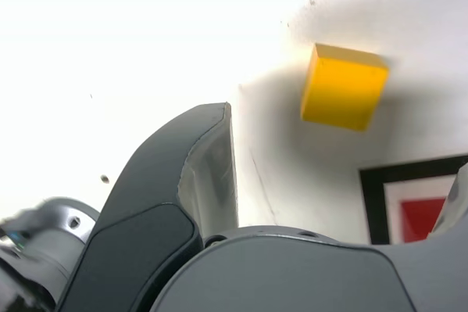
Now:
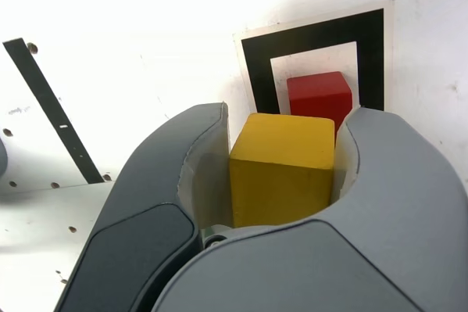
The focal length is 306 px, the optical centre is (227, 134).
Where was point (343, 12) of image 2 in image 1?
[463, 150]
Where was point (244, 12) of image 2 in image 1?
[365, 148]
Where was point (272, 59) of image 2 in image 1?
[387, 185]
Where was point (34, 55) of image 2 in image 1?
hidden
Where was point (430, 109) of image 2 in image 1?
out of view
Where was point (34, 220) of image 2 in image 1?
hidden
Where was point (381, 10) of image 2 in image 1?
out of view
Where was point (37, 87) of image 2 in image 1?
hidden
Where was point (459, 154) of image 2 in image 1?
out of view
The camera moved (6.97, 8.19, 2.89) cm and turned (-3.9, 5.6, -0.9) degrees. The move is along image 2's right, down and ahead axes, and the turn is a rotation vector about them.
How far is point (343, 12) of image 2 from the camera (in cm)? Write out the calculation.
Same point in image 1: (463, 150)
Lens distortion: small
Corrected for the turn = (463, 150) rotated by (3.9, -5.6, 0.9) degrees = (418, 132)
Disparity in y = 132 − 12 = 120 px
Pixels from centre = 132 − 134 = -2 px
Depth = (focal length × move down − pixels from centre × move ahead) / disparity = (306 × 8.19 − (-2) × 2.89) / 120 = (2506.14 − (-5.78)) / 120 = 2511.92 / 120 = 20.9 cm
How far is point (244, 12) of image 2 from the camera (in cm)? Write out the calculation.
Same point in image 1: (365, 148)
Lens distortion: small
Corrected for the turn = (365, 148) rotated by (3.9, -5.6, 0.9) degrees = (330, 129)
Disparity in y = 129 − 12 = 117 px
Pixels from centre = 129 − 134 = -5 px
Depth = (focal length × move down − pixels from centre × move ahead) / disparity = (306 × 8.19 − (-5) × 2.89) / 117 = (2506.14 − (-14.45)) / 117 = 2520.59 / 117 = 21.5 cm
